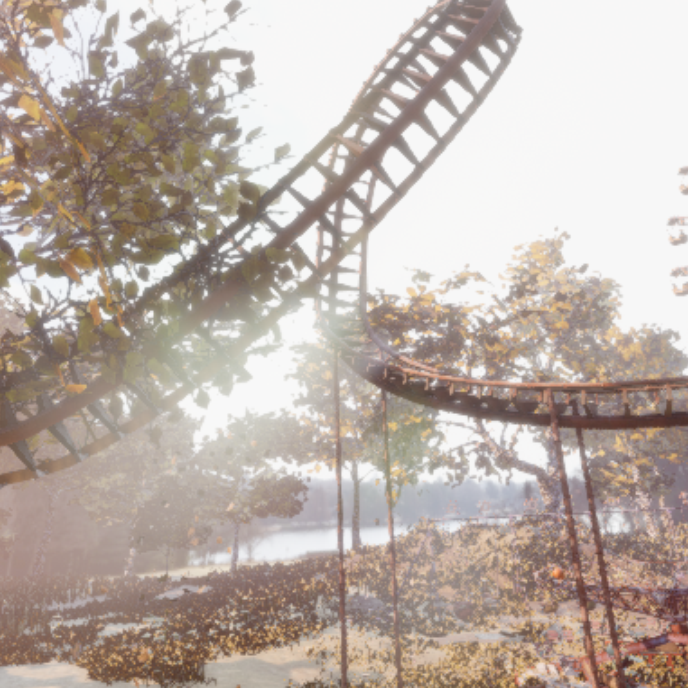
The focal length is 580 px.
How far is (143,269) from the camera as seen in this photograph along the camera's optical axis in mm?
14539

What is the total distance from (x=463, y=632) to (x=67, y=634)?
22.1 metres

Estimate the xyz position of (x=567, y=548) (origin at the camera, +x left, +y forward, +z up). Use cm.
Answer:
(-1955, 5144, -1739)

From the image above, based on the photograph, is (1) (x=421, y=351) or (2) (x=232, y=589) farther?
(2) (x=232, y=589)

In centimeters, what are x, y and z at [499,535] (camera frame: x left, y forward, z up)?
(-1419, 5379, -1700)

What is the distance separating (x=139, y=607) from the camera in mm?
42350

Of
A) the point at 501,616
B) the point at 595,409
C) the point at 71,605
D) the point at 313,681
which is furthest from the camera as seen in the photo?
the point at 71,605

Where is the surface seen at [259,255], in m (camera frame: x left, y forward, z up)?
(1.67, 11.46, 1.82)

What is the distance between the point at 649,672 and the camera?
79.4ft

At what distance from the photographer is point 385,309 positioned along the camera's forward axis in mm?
46898

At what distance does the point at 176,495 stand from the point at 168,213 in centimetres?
4834

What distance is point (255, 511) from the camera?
73457 millimetres

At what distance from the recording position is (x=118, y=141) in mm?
10888

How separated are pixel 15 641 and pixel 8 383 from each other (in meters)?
25.8

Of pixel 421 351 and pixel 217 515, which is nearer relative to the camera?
pixel 421 351

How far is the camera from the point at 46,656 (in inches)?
1168

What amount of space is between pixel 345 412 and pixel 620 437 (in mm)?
35933

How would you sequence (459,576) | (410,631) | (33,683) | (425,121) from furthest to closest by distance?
(459,576) > (410,631) > (33,683) > (425,121)

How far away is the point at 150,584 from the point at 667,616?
158ft

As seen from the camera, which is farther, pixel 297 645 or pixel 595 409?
pixel 297 645

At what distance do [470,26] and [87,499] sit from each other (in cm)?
7709

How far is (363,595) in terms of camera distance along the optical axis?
45.8m

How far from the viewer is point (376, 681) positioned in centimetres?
2394
